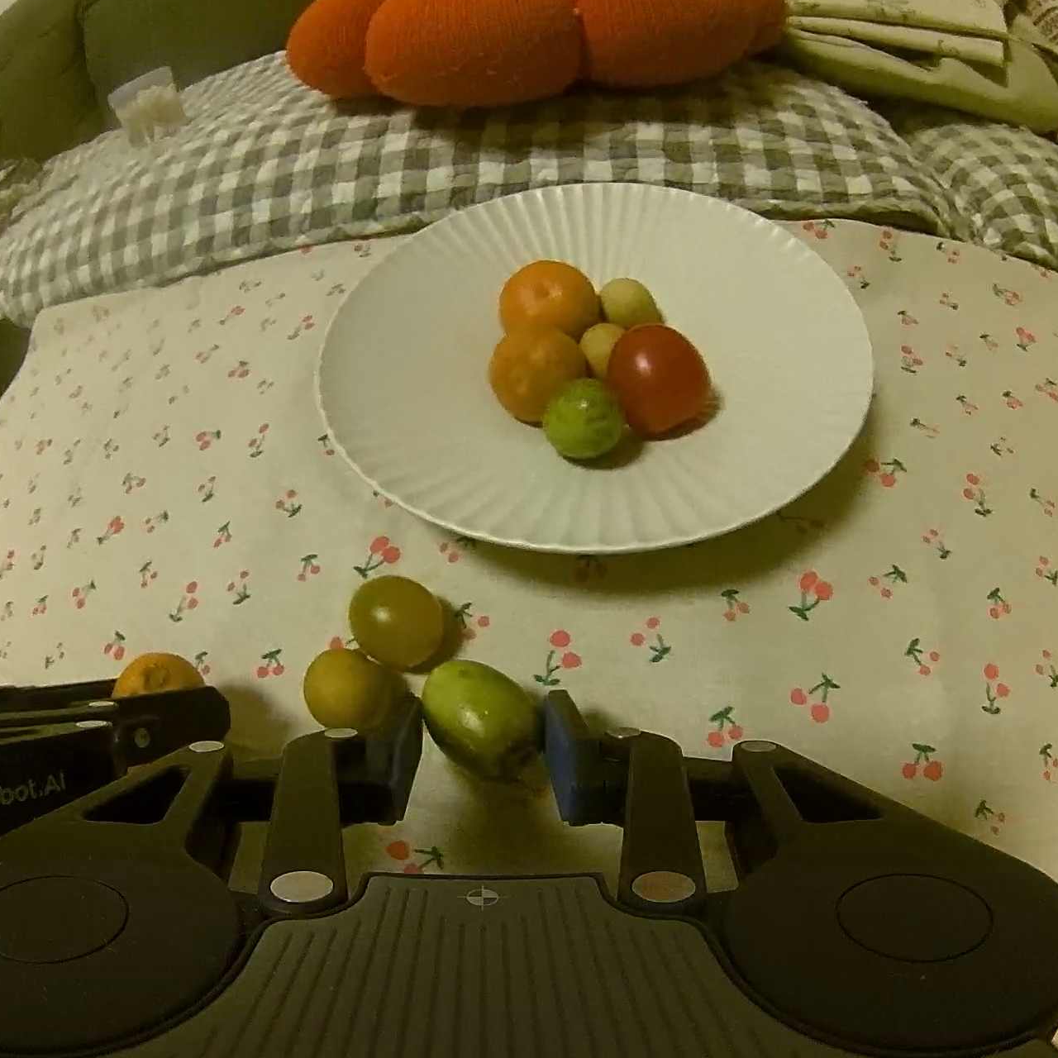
Width across the green fruit located at (481, 716), please.
A) 3.0 cm
B) 4.6 cm
A
Please tell me the depth of the white ribbed plate as seen from the camera.
A) 13.2 cm
B) 40.7 cm
C) 23.2 cm
C
Any idea how far the orange fruit located at (550, 294) is from the red tomato located at (655, 369)?
A) 3.6 cm
B) 6.1 cm
B
